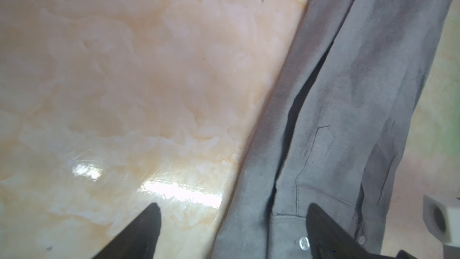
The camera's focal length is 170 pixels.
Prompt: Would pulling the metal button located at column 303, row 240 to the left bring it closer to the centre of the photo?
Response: yes

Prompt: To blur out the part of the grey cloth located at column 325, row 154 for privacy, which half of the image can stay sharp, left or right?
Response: left

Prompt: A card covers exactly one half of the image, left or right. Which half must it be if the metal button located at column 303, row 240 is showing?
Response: left

